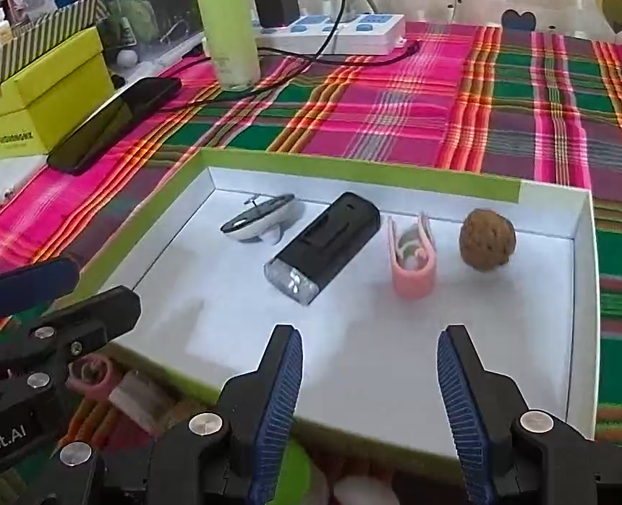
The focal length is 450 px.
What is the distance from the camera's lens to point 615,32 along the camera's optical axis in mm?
413

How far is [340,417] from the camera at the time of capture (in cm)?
17.7

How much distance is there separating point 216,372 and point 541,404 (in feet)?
0.478

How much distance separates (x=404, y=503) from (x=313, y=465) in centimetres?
3.9

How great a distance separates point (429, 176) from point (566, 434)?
176 millimetres

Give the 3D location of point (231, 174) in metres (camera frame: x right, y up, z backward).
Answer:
(-0.053, 0.051, -0.290)

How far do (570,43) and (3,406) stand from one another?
562 millimetres

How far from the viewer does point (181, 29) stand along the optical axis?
0.612m

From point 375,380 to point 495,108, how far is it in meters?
0.251

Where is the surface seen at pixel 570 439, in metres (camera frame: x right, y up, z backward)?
(0.047, -0.036, -0.067)

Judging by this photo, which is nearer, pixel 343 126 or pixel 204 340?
pixel 204 340

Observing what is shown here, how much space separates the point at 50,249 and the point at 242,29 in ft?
0.877

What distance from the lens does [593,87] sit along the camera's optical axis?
331mm

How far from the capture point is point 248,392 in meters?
0.091

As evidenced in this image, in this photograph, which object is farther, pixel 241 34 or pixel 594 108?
pixel 241 34

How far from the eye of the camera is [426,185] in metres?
0.232

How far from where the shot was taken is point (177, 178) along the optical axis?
27.0cm

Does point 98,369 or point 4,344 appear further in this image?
point 98,369

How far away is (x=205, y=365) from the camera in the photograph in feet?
0.681

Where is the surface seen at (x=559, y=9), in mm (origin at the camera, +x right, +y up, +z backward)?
(305, 306, -433)

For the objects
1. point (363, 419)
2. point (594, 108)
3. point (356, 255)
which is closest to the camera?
point (363, 419)

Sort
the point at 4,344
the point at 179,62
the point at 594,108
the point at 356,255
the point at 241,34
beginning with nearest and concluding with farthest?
the point at 4,344
the point at 356,255
the point at 594,108
the point at 241,34
the point at 179,62

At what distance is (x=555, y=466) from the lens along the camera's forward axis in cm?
6.2
